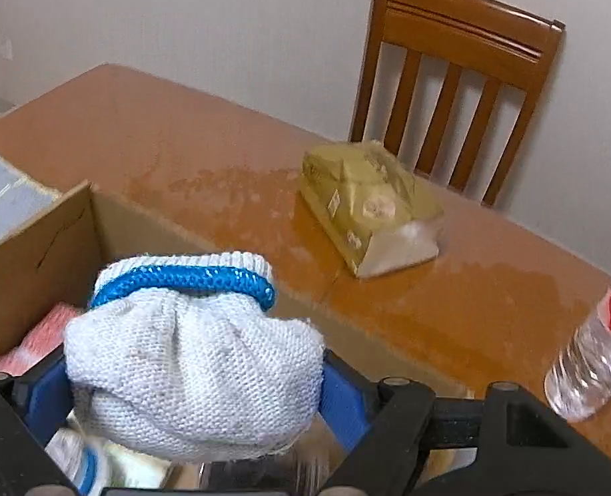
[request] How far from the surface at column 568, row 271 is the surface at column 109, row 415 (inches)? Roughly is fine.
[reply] 21 inches
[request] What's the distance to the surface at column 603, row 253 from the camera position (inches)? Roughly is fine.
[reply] 41 inches
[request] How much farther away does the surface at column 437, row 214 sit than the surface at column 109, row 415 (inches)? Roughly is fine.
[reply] 13 inches
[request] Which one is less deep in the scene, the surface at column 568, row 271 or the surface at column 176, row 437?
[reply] the surface at column 176, row 437
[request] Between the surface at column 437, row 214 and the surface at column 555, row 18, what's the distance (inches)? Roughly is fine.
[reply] 26 inches
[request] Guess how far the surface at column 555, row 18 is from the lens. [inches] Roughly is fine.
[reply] 32 inches
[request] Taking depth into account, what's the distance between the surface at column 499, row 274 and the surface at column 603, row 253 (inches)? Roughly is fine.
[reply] 30 inches
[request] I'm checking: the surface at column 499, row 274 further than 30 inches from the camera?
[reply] no
